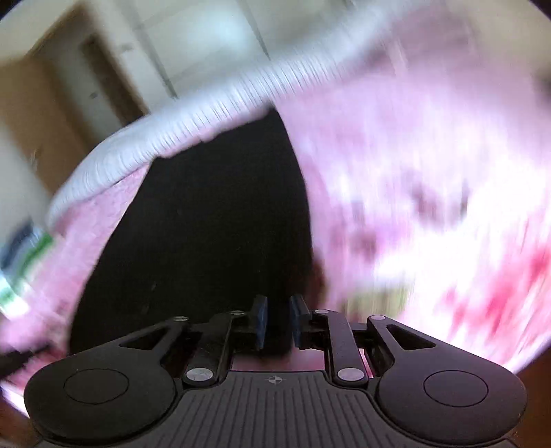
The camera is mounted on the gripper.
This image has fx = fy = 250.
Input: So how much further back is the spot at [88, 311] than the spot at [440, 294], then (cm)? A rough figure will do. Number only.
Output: 13
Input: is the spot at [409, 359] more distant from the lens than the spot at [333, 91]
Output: no
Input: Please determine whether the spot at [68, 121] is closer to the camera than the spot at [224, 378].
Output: no
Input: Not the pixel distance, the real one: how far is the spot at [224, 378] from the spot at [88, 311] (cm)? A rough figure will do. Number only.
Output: 37
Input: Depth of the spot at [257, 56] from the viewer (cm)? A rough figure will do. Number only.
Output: 181
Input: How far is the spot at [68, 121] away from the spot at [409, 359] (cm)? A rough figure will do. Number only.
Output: 288
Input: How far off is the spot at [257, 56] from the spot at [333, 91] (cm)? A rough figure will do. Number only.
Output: 164
